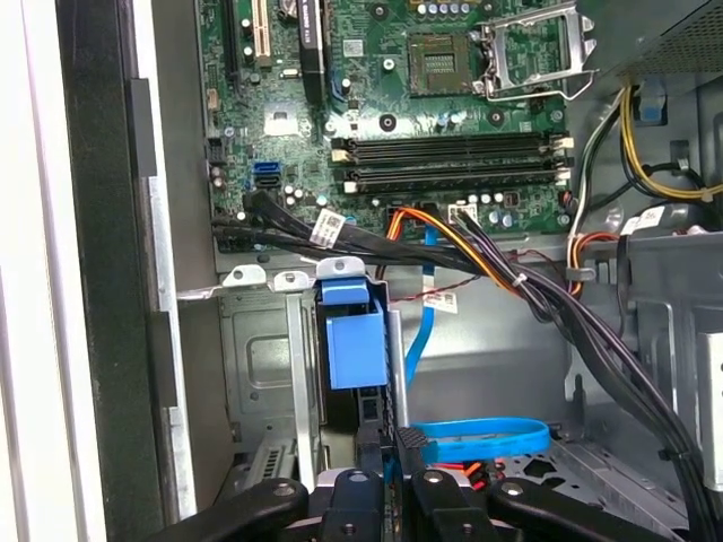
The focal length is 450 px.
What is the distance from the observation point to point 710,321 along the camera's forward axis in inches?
8.11

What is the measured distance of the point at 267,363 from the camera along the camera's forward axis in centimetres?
31.4

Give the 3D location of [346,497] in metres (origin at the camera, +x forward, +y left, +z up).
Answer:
(0.104, 0.003, -0.052)

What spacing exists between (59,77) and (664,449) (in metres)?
0.282

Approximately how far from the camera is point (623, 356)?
225 mm

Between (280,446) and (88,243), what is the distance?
208 millimetres

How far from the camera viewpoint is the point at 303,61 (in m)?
0.233

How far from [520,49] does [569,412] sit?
10.38 inches

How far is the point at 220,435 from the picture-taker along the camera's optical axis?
27.2 cm

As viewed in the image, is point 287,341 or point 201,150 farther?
point 287,341

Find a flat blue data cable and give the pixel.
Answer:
(480, 436)

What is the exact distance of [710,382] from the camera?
0.553 feet

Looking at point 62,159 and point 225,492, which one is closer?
point 62,159

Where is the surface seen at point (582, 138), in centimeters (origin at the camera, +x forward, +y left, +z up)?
(32.1, -16.1, 10.0)

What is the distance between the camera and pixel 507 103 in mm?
309

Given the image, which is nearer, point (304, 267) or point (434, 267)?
point (434, 267)

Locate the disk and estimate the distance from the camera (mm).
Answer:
[354, 339], 162 mm

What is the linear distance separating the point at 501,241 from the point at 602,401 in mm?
121

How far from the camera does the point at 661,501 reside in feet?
0.767
